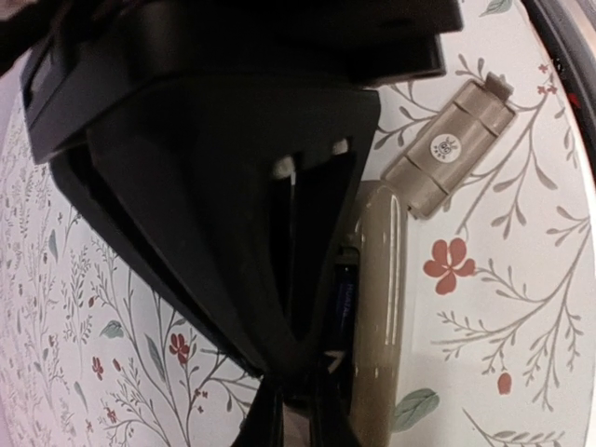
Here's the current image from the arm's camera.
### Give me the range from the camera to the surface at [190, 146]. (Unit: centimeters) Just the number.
3.2

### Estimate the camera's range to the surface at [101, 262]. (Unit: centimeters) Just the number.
18.6

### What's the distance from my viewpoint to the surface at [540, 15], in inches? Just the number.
3.7

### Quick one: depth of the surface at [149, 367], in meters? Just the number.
0.155

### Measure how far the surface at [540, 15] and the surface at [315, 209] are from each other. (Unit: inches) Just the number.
5.5

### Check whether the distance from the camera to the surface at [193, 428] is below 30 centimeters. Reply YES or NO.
YES

